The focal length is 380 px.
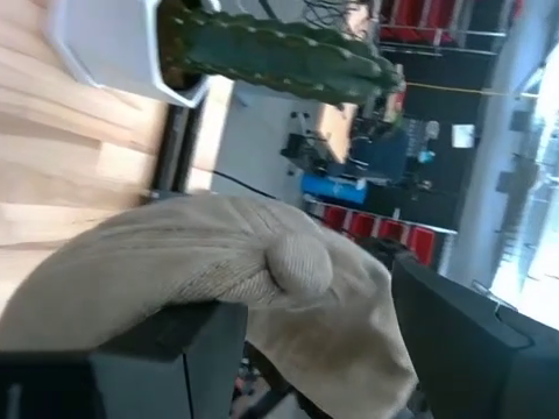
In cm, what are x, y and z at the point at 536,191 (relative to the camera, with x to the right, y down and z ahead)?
(283.5, -20.0, 406.1)

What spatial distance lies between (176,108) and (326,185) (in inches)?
146.19

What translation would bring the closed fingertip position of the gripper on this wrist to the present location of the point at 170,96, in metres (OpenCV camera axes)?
(-0.130, -0.142, 0.300)

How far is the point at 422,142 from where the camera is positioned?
4.572m

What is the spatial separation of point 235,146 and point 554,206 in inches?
132.84

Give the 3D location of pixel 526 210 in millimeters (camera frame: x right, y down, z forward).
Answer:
(2768, 6, 4117)

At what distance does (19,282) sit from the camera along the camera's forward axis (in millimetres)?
441

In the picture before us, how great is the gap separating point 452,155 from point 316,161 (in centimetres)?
280.9

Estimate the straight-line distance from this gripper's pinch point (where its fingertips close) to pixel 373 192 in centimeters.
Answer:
461.9

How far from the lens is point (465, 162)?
4.449m

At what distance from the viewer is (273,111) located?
322.7 centimetres

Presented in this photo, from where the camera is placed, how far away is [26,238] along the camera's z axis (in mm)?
439

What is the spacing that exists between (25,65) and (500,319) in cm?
47.8

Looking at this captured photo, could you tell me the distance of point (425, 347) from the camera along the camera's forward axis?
0.085m

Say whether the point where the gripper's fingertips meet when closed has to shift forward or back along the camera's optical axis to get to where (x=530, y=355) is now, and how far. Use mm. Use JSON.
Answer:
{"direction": "back", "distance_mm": 53}

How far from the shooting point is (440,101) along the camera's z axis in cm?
451.5

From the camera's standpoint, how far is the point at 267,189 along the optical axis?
351.6 centimetres

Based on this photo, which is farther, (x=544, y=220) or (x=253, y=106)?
(x=544, y=220)

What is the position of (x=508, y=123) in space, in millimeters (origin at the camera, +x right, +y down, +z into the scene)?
(2679, -1002, 4325)

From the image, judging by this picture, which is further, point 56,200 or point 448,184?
point 448,184

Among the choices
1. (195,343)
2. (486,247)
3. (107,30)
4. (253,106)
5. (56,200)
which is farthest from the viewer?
(486,247)

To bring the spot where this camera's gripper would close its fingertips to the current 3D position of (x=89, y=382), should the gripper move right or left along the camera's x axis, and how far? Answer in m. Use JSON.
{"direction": "left", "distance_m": 0.031}

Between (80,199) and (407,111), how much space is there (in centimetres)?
467.0

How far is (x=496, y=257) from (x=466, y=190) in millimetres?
869

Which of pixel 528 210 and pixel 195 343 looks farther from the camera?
pixel 528 210

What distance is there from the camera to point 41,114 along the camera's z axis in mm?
423

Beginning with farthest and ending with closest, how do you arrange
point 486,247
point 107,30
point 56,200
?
point 486,247
point 56,200
point 107,30
